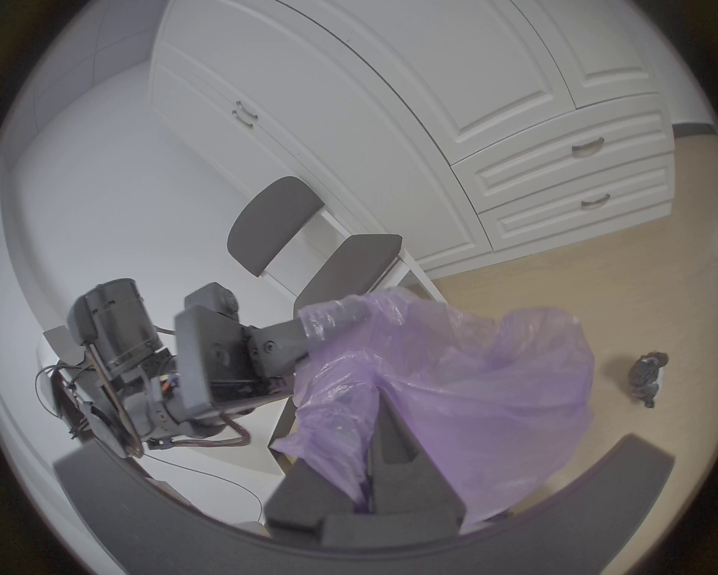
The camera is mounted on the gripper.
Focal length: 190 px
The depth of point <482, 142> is 38.1 centimetres.
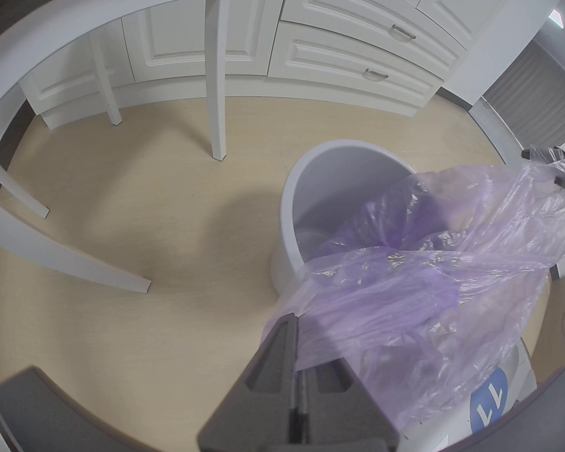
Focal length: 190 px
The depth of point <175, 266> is 34.2 centimetres.
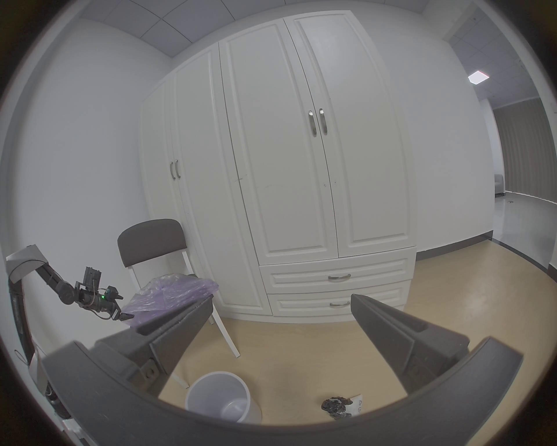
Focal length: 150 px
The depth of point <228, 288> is 86.2 centimetres.
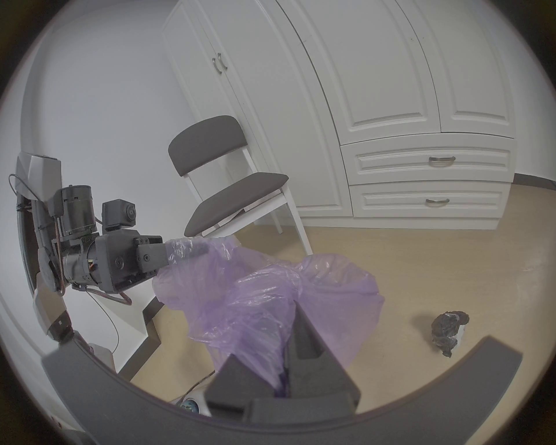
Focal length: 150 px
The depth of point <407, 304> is 36.8 centimetres.
